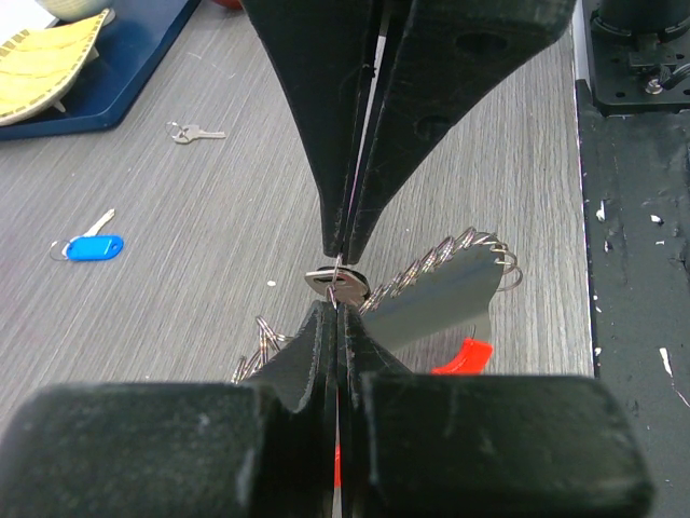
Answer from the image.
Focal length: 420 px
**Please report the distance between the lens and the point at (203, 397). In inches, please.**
about 1.3 in

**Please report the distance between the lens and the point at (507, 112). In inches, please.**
about 12.6 in

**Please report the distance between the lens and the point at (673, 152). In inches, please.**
about 10.6 in

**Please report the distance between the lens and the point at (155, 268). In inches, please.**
about 12.2 in

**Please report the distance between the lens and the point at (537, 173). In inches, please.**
about 11.1 in

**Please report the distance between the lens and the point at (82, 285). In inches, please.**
about 12.5 in

